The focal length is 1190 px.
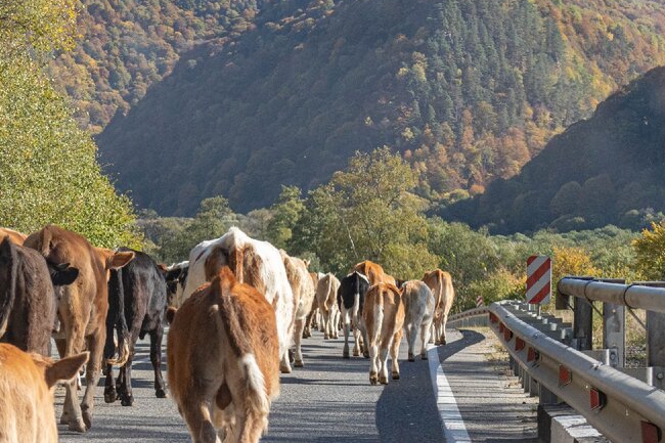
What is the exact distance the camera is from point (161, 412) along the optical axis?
1246cm

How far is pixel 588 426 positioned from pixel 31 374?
5.07 m

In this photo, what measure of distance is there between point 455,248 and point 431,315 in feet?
179

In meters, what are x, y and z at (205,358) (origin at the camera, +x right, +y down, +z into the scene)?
(-0.71, 0.76, 6.60)

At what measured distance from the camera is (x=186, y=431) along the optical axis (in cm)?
1099

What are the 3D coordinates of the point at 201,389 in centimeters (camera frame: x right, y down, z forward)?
(-73, 93, 654)

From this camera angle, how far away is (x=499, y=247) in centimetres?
7803

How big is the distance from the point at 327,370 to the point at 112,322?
596cm

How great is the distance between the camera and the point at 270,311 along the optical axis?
716 centimetres

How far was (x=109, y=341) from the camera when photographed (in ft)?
47.1

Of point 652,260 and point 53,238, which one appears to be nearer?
point 53,238

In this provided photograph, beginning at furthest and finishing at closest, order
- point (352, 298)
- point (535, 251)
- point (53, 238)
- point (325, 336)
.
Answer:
point (535, 251) → point (325, 336) → point (352, 298) → point (53, 238)

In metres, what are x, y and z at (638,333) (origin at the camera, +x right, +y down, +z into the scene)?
(5.42, 1.98, 21.28)

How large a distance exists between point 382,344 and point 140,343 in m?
12.4

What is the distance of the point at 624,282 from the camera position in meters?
8.47

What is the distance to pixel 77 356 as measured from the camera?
192 inches

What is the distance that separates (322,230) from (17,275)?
7072 cm

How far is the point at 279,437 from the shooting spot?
10506mm

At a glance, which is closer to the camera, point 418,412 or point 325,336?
point 418,412

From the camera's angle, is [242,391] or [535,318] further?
[535,318]

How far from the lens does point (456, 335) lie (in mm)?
33380

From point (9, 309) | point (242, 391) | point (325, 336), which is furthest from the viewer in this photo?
point (325, 336)

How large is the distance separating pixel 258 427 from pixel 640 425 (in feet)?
6.63
